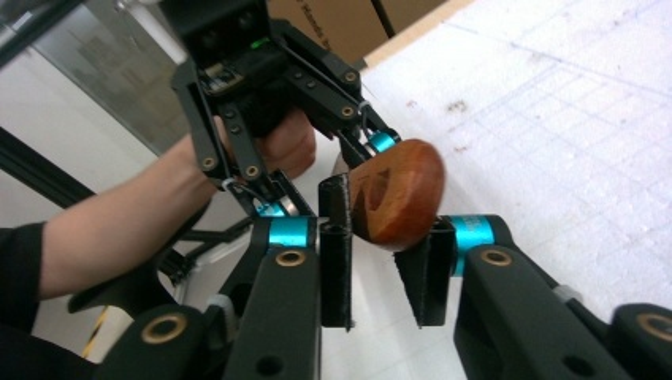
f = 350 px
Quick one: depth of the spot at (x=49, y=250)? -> Its depth is about 33.5 centimetres.
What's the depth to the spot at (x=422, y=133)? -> It's 29.1 centimetres away.
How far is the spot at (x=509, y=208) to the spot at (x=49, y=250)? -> Roughly 40.8 centimetres.
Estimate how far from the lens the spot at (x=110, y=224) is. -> Close to 33.0 centimetres.
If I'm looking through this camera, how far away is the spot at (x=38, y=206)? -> Approximately 184.8 centimetres.
